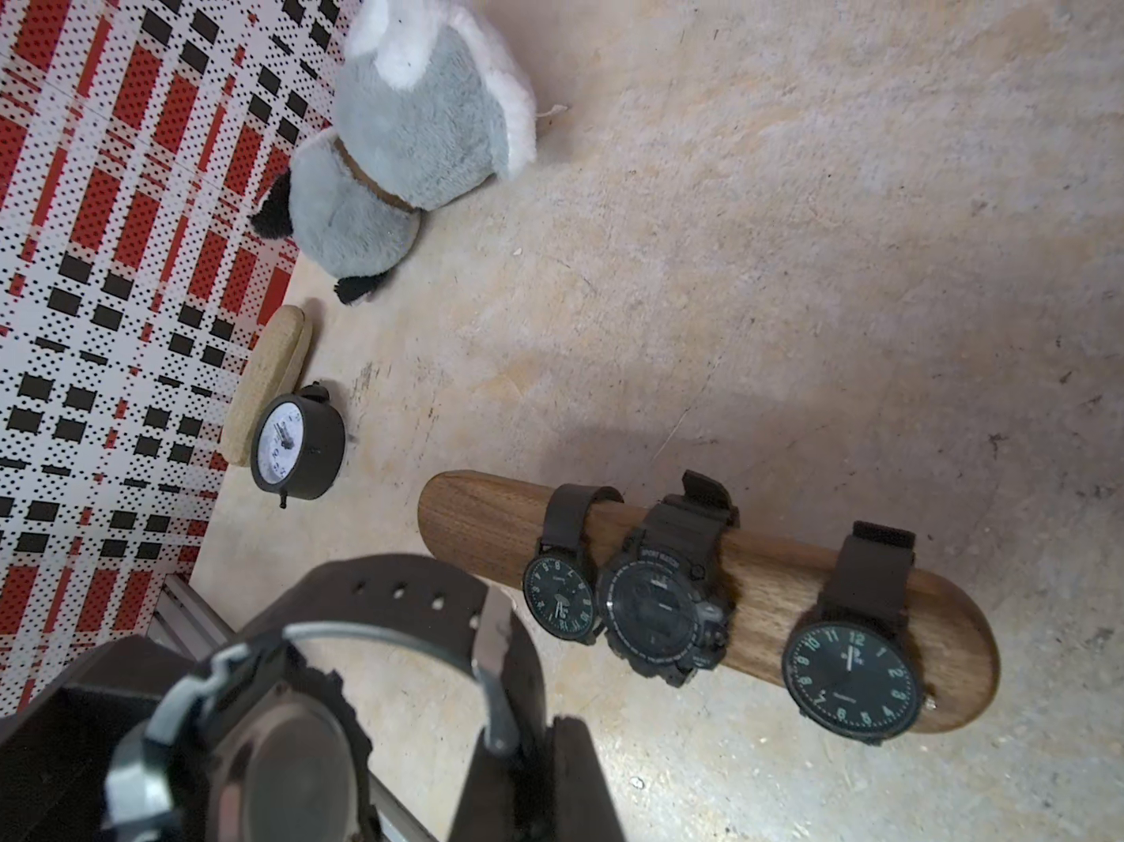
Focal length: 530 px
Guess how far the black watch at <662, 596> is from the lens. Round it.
The camera is 21 cm from the black watch at <662, 596>.
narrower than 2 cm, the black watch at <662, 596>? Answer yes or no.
No.
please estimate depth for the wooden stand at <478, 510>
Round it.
Roughly 28 cm from the viewpoint.
